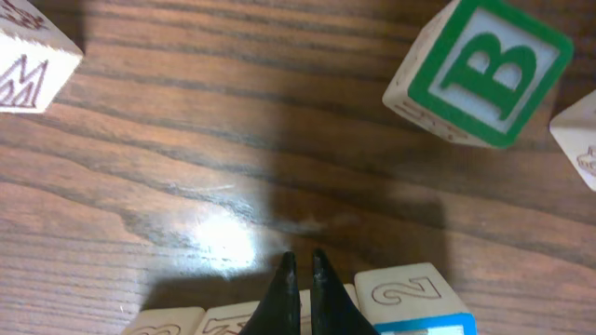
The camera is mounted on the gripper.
Where do I need to move, side to side and up and down, to be pointing at the green-lettered block (cm)? Roughly is fine. Format: JSON Count right and down as positive. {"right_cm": 5, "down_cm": -6}
